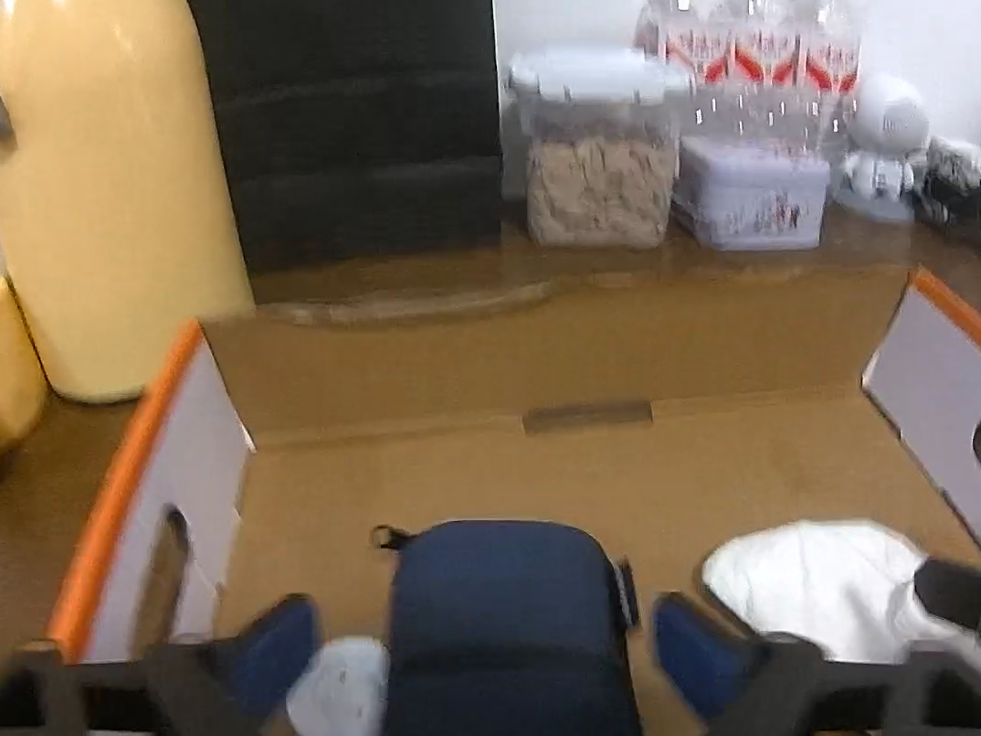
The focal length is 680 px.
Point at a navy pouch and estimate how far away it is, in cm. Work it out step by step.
Position in the image: (508, 618)
Opposite edges: (390, 655), (627, 659)
Size in the image = √((627 - 390)² + (659 - 655)²) = 237 px
Actual size ≈ 6.7 cm
Distance from the camera = focal length · actual size / size in the image = 680 · 6.7 / 237 = 19.2 cm
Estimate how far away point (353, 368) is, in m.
0.276
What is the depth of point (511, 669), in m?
0.176
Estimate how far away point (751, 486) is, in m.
0.268
